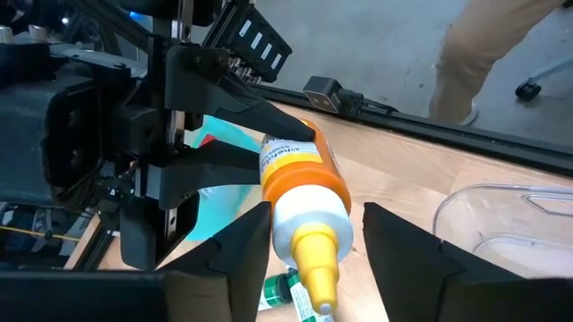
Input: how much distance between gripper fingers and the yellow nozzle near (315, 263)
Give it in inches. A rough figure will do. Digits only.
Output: 1
